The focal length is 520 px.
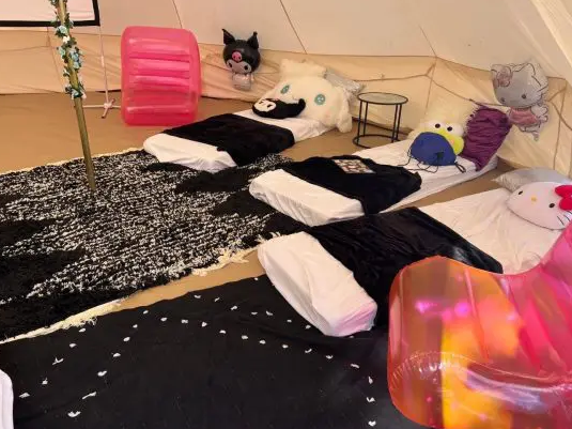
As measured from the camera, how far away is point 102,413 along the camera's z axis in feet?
5.25

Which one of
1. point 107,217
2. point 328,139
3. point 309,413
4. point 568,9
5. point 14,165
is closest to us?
point 568,9

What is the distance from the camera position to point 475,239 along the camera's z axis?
247 centimetres

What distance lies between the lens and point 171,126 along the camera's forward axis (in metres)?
4.13

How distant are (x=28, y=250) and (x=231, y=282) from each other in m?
0.98

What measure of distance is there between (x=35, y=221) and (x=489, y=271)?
219 centimetres

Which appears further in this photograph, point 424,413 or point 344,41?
point 344,41

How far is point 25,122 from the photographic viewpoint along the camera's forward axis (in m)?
4.08

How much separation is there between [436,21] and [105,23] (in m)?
2.92

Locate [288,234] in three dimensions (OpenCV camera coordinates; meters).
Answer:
(0.01, 0.10, 2.51)

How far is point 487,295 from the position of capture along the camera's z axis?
188cm

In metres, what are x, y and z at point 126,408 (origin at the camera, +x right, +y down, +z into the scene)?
(-0.50, 0.60, 1.62)

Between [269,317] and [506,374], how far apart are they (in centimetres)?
90

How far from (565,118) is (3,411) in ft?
10.4

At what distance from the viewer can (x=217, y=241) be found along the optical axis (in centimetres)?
257

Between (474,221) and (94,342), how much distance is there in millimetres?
1851

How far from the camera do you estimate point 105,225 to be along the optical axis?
2667 millimetres

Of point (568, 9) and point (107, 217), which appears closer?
point (568, 9)

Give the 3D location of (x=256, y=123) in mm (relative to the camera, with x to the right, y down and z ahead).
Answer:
(-224, -681, 3911)

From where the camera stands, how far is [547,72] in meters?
3.09

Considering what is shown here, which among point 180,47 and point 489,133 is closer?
point 489,133

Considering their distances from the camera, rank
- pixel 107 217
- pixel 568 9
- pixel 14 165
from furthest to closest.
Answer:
pixel 14 165 > pixel 107 217 > pixel 568 9

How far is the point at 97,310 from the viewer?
207cm
